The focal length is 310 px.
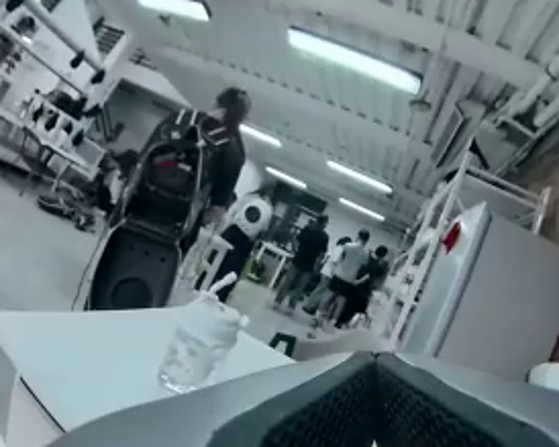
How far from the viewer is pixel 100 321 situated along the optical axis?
0.571m

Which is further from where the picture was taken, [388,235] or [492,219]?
[388,235]

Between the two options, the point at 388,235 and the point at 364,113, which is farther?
the point at 388,235

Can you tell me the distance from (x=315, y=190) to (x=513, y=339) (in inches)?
166.40

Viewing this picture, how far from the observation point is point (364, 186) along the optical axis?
4.663 metres

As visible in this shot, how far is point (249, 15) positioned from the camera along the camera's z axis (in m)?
3.073

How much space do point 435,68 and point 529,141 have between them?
1.065 meters

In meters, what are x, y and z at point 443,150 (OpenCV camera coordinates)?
(1.767, -0.810, 2.978)

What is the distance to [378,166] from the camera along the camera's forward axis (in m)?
4.444

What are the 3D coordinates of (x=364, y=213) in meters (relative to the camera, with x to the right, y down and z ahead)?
(1.371, -0.161, 4.925)

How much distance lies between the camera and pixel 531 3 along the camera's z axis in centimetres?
120.1

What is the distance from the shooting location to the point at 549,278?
984 mm

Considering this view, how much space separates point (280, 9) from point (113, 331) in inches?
124.19

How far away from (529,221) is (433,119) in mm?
1909

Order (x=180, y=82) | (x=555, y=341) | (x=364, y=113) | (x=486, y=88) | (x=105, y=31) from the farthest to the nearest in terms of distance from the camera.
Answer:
1. (x=105, y=31)
2. (x=180, y=82)
3. (x=364, y=113)
4. (x=486, y=88)
5. (x=555, y=341)

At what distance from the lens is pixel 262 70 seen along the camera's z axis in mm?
4225

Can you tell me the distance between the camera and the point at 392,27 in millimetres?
1931

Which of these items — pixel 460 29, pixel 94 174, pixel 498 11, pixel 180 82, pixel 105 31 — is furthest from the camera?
pixel 105 31

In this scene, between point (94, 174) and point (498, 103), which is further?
point (94, 174)

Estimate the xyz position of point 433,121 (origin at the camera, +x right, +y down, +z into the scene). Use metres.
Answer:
(1.726, -1.186, 3.109)

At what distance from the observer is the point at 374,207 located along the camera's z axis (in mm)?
4733

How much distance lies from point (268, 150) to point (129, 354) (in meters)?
4.902

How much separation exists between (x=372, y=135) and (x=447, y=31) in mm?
2177
